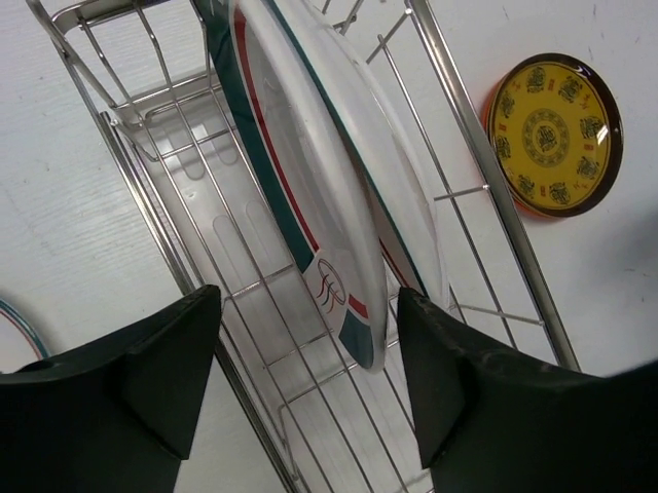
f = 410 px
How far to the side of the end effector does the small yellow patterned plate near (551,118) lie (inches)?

Approximately 8.8 inches right.

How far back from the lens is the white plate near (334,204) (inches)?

Depth: 4.3 inches.

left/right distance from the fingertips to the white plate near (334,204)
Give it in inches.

0.4 inches right, more or less.

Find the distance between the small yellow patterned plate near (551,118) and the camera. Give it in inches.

It's roughly 15.0 inches from the lens.

